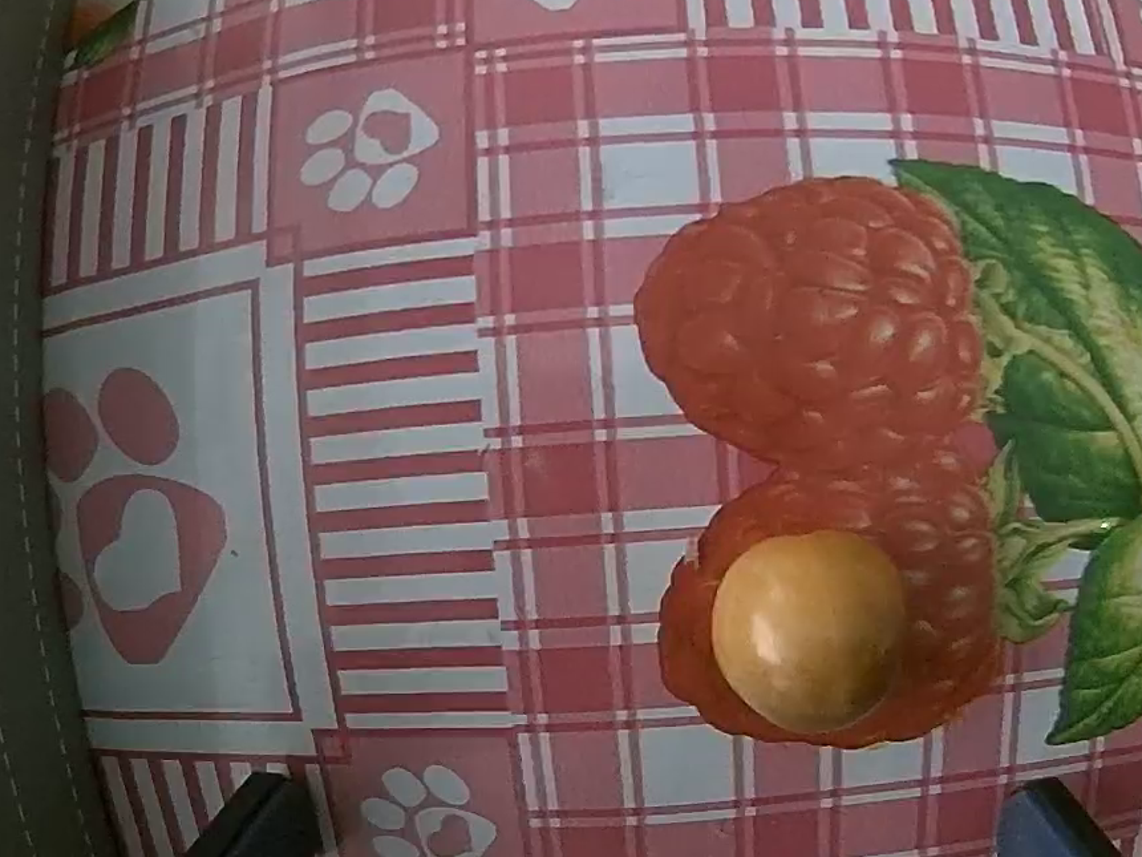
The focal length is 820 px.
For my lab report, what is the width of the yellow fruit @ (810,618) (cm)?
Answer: Approximately 2.3 cm
